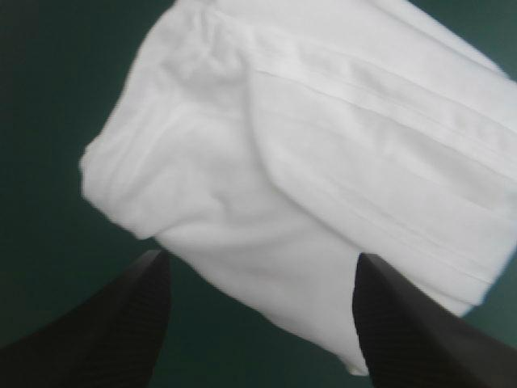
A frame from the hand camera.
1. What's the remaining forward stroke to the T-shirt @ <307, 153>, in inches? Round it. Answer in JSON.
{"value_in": 5}
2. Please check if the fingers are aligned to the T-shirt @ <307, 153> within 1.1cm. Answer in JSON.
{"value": false}
